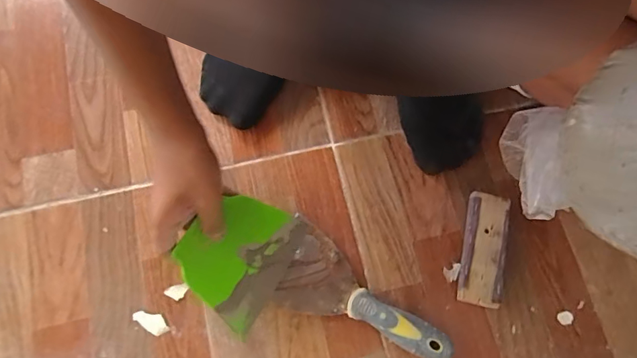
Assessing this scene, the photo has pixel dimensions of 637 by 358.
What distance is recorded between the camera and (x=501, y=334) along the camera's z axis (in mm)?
473

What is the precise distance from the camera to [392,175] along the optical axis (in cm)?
52.1

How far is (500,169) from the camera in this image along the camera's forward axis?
0.521m

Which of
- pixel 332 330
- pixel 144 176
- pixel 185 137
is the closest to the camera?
pixel 185 137

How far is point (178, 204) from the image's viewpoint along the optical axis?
39.8 cm

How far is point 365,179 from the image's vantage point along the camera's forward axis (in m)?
0.521

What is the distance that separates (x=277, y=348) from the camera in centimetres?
46.6

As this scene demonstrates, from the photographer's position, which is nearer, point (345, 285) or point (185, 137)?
point (185, 137)

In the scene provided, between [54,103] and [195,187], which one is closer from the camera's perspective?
[195,187]

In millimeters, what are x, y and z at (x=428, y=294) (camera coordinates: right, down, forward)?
(117, 123, 485)

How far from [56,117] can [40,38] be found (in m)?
0.109

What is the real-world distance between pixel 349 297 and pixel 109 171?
0.302 meters

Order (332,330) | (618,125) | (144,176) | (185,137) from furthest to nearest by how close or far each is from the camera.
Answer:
(144,176) → (332,330) → (185,137) → (618,125)

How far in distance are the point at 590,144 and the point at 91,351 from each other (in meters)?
0.484

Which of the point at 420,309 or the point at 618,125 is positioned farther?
the point at 420,309

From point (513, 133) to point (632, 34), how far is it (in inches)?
6.38

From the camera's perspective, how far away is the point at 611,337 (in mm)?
476

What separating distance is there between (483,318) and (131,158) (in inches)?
16.78

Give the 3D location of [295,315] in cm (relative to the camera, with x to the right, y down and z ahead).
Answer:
(-2.4, 14.1, 47.5)

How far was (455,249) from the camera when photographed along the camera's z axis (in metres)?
0.498

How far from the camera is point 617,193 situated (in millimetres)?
136

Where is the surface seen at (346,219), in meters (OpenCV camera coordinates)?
(0.031, 0.045, 0.506)

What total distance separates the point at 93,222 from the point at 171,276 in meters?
0.107
